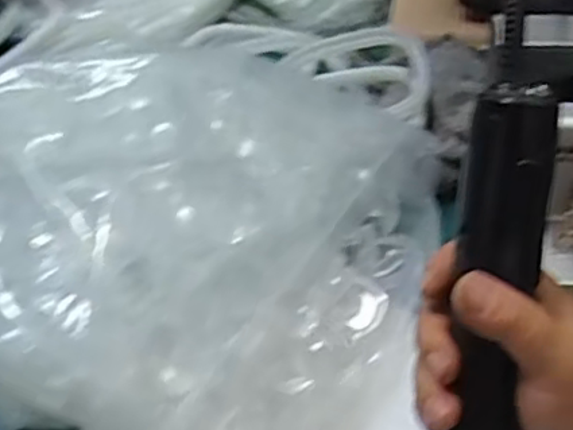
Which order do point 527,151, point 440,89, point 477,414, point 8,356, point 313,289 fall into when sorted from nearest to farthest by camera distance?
1. point 527,151
2. point 477,414
3. point 8,356
4. point 313,289
5. point 440,89

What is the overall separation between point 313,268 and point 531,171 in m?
0.199

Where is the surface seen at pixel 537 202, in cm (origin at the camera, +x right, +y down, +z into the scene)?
(10.4, -0.5, 31.0)

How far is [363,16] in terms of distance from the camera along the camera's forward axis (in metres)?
0.798

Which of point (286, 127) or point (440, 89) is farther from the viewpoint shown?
point (440, 89)

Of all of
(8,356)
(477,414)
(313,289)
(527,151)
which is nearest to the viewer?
(527,151)

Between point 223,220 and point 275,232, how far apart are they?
0.112ft

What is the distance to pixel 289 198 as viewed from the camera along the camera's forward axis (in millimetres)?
474

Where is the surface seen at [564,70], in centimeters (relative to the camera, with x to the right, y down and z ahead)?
(19.3, -10.1, 51.5)

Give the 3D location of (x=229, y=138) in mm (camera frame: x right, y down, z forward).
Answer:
(-33, -47, 479)

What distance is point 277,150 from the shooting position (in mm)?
488

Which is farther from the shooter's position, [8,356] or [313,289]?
[313,289]

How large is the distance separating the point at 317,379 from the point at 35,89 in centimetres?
23.0

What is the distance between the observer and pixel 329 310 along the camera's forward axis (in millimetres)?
477

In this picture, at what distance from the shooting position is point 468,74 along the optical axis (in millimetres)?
591

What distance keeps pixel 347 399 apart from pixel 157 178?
0.542ft

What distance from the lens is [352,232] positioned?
51.6 cm

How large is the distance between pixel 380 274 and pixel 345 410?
9.7 cm

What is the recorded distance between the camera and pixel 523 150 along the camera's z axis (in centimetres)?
30.5

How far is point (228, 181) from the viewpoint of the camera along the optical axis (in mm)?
462

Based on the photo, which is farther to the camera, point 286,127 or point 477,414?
point 286,127

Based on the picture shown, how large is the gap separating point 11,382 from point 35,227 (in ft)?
0.253

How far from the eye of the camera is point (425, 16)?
75.9 centimetres
